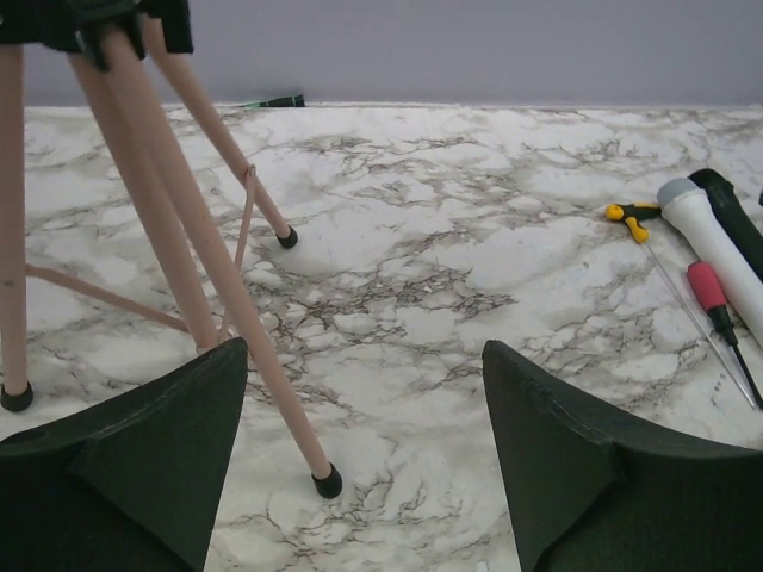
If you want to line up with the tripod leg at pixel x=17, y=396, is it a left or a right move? Left
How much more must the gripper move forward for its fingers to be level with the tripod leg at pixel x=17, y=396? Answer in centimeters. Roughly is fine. 8 cm
